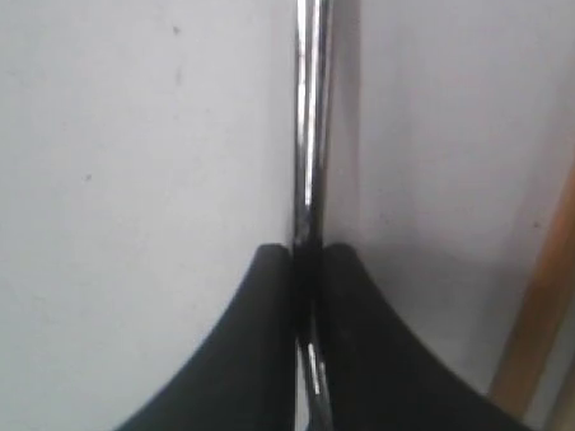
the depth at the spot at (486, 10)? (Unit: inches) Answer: 3.9 inches
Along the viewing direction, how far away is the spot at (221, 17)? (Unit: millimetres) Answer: 110 millimetres
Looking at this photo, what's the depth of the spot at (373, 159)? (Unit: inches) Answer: 4.4 inches
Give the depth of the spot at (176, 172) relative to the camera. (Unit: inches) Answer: 4.8 inches
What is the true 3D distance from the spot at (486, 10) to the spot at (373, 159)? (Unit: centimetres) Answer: 3.1 centimetres
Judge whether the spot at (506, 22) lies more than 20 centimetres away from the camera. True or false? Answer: false
